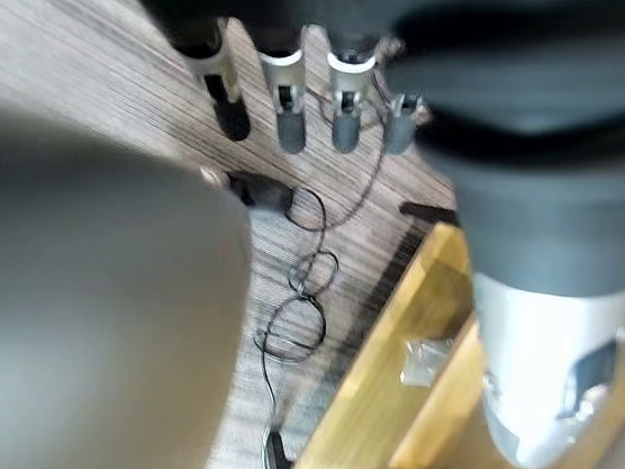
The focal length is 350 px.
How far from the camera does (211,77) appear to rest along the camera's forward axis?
11.0 centimetres

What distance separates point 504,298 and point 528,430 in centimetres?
7.5

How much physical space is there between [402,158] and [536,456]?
55.8 centimetres

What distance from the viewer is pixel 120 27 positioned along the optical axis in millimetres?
512

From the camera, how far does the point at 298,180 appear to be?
60.2 cm

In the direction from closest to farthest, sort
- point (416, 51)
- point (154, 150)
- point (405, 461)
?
point (416, 51)
point (405, 461)
point (154, 150)

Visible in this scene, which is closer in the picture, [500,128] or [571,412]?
[500,128]

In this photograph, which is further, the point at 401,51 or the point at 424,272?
the point at 424,272

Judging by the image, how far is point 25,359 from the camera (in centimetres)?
6.3

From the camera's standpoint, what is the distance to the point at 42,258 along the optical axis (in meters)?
0.070

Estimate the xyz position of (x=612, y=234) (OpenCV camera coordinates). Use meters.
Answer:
(0.062, 0.000, 0.069)

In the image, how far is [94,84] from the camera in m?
0.514

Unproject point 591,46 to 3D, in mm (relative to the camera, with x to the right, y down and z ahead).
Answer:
(41, -27, 51)

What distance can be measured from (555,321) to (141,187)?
0.387ft

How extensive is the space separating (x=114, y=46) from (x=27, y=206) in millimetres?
546

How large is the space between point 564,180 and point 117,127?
581 mm

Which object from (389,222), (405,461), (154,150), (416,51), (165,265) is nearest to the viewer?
(416,51)

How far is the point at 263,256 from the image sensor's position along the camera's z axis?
60.9 centimetres

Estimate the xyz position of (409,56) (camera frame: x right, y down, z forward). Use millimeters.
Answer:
(18, -32, 65)

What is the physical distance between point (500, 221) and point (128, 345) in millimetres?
89

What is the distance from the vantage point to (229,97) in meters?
0.121

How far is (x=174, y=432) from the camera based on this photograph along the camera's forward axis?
0.298ft

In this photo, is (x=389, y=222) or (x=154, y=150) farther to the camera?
(x=389, y=222)
